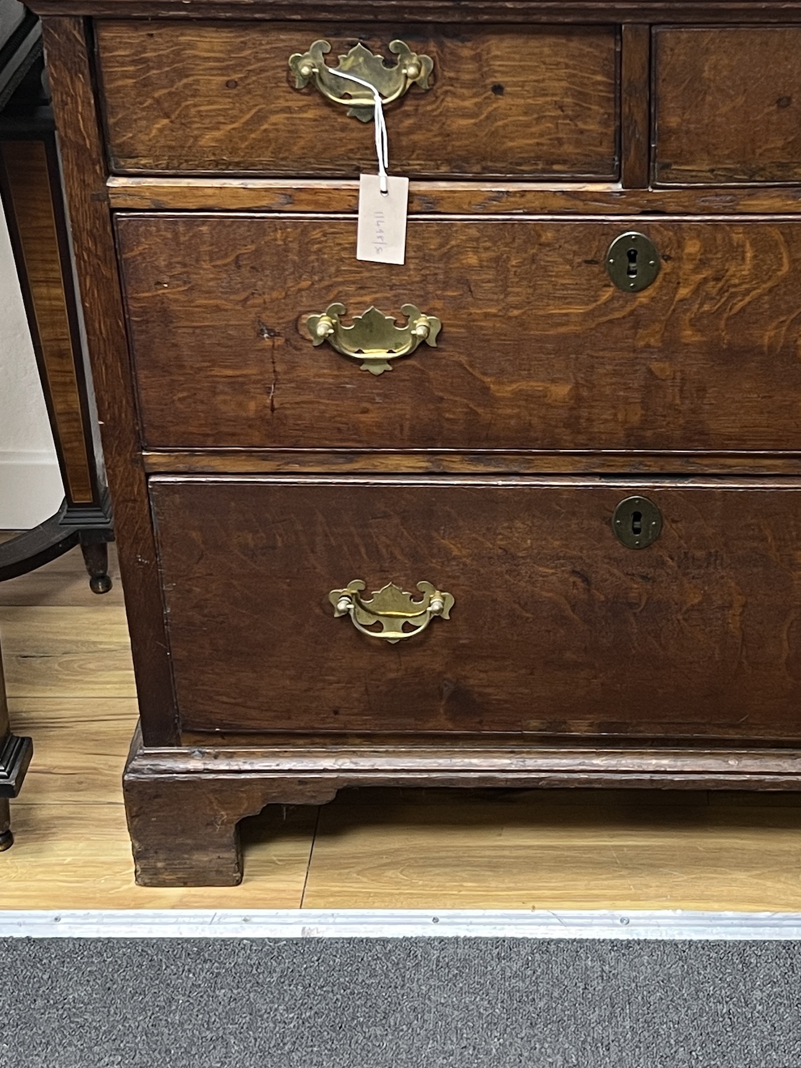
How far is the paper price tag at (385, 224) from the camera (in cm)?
150.0
